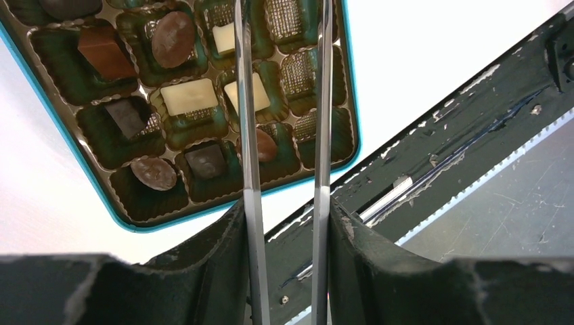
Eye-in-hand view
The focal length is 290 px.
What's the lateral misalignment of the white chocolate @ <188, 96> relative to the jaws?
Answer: left by 7.1 centimetres
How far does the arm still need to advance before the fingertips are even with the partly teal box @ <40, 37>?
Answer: 7.1 centimetres
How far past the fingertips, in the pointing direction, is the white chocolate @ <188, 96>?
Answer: 8.9 centimetres
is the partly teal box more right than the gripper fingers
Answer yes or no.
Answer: no
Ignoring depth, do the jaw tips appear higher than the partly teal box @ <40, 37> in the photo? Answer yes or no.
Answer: no
